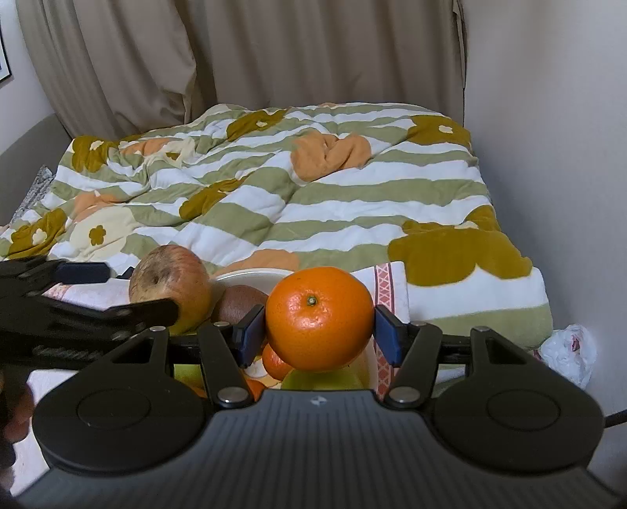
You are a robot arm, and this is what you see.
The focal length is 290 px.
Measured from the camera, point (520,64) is 513mm away.
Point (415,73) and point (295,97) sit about 552mm from each other.
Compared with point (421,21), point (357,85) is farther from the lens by 273mm.
